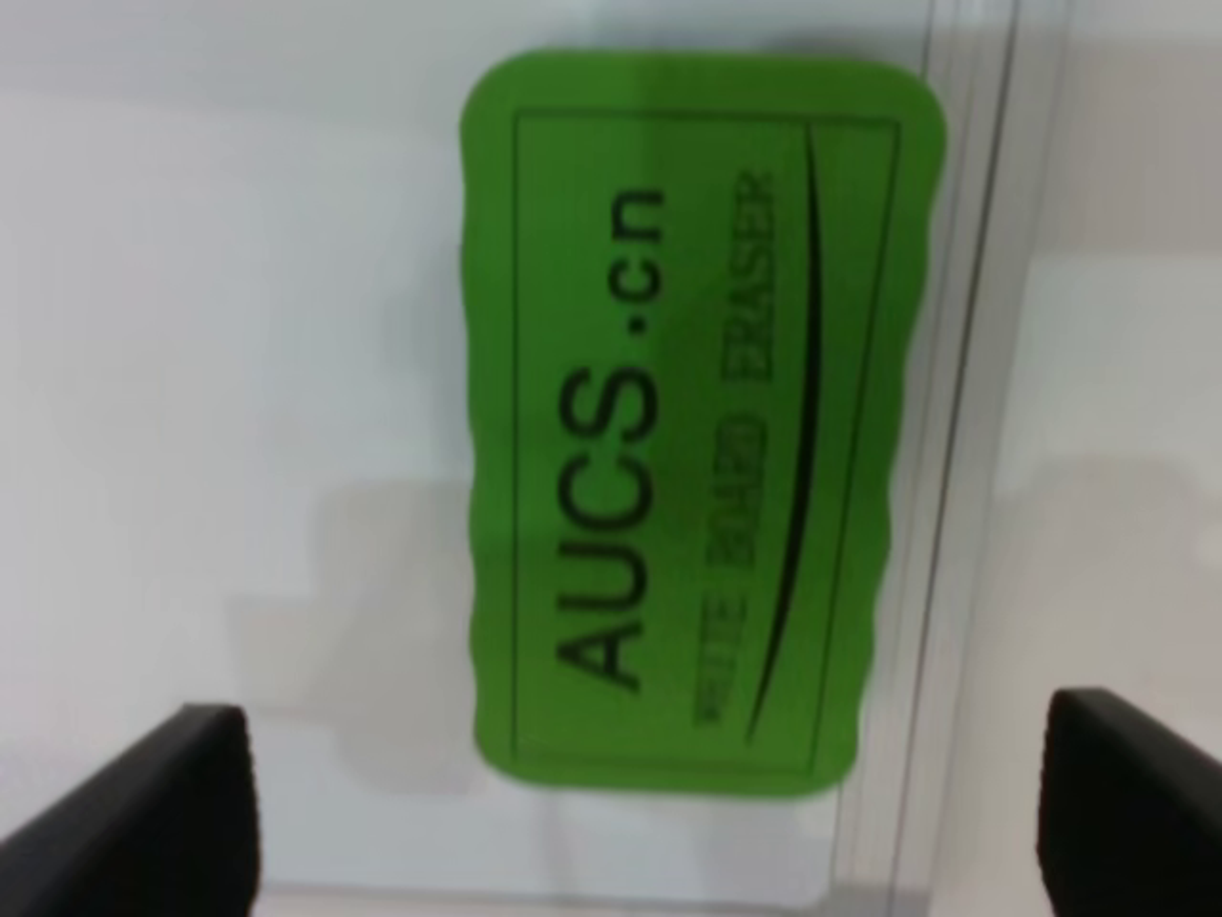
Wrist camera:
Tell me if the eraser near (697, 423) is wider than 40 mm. yes
